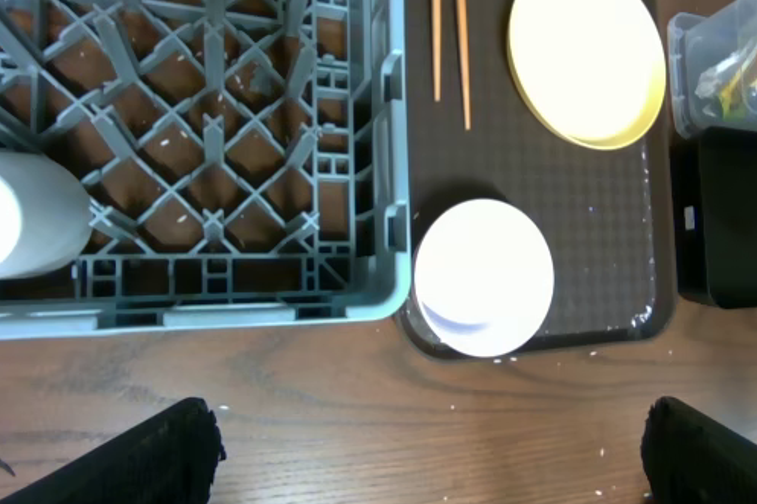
Give me the side offset to the black tray at (591,194), measured from the fingertips.
right by 162 mm
What is the forward (approach-axis) distance from the jaw tips to the white cup at (12,232)?
135 mm
Is the gripper going to be short of the black tray at (591,194) even after moving 630 mm in the direction it points?
no
The white cup at (12,232), relative to the gripper: left side or right side?
left
